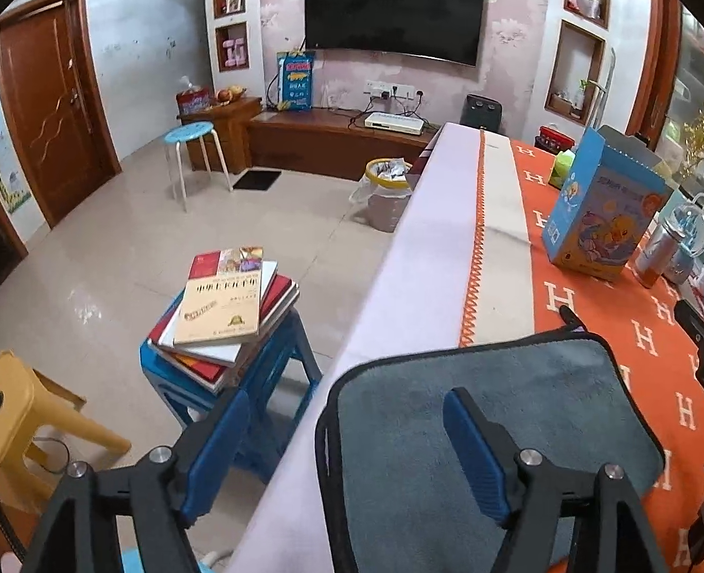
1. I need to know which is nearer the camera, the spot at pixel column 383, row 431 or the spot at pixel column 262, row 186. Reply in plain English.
When the spot at pixel column 383, row 431 and the spot at pixel column 262, row 186 are compared by distance to the camera, the closer is the spot at pixel column 383, row 431.
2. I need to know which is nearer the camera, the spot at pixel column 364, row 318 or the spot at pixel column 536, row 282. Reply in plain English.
When the spot at pixel column 364, row 318 and the spot at pixel column 536, row 282 are compared by distance to the camera, the closer is the spot at pixel column 364, row 318.
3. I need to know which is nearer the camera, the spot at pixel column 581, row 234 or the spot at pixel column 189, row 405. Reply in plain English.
When the spot at pixel column 581, row 234 and the spot at pixel column 189, row 405 are compared by distance to the camera, the closer is the spot at pixel column 581, row 234.
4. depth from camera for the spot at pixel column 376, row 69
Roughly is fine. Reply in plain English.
The spot at pixel column 376, row 69 is at a depth of 1710 mm.
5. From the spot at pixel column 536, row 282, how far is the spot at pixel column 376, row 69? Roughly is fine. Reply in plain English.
The direct distance between the spot at pixel column 536, row 282 and the spot at pixel column 376, row 69 works out to 1976 mm.
